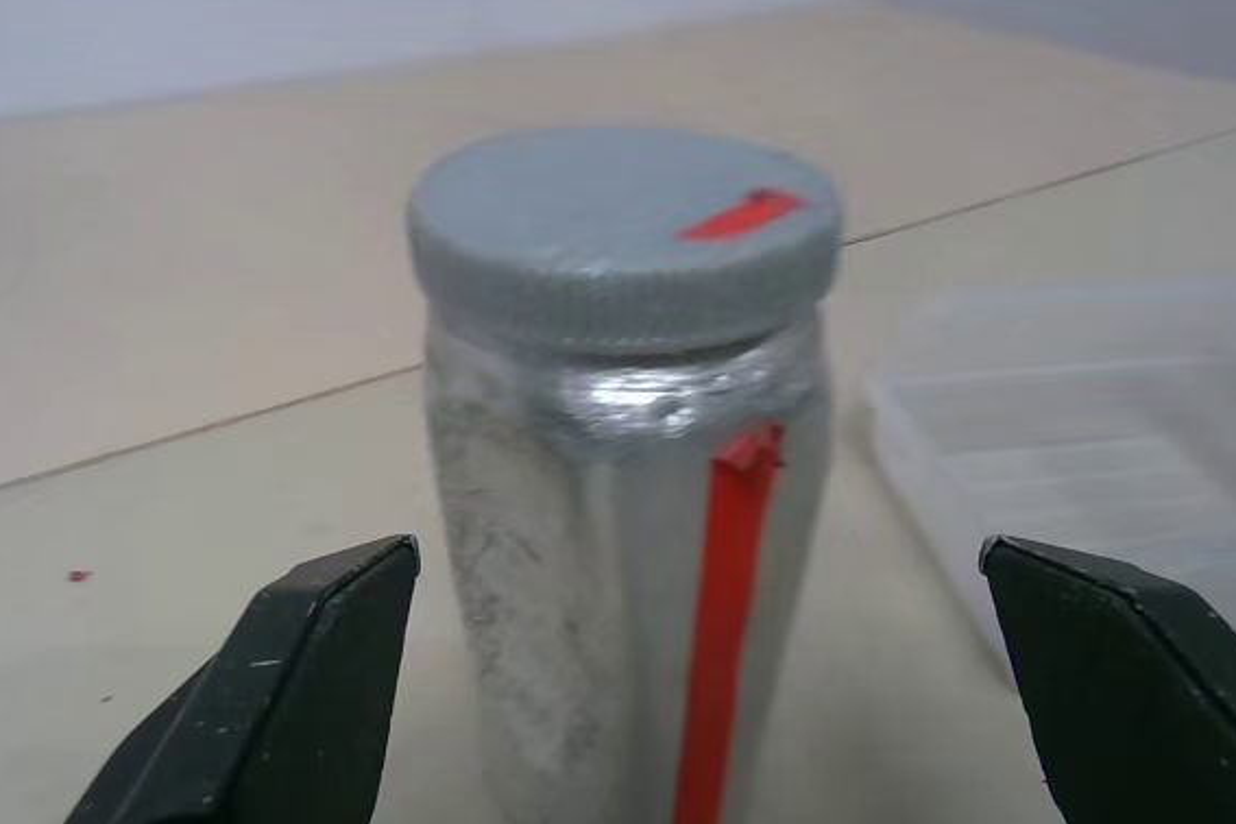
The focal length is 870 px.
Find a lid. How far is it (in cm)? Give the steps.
Pixel: (624, 232)
Edge pixels: (408, 236), (839, 248)
Size in the image = √((839 - 408)² + (248 - 236)²) = 431 px
Actual size ≈ 4.8 cm
Distance from the camera = focal length · actual size / size in the image = 870 · 4.8 / 431 = 9.7 cm
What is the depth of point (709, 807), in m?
0.141
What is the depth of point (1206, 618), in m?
0.074
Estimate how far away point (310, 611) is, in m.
0.075
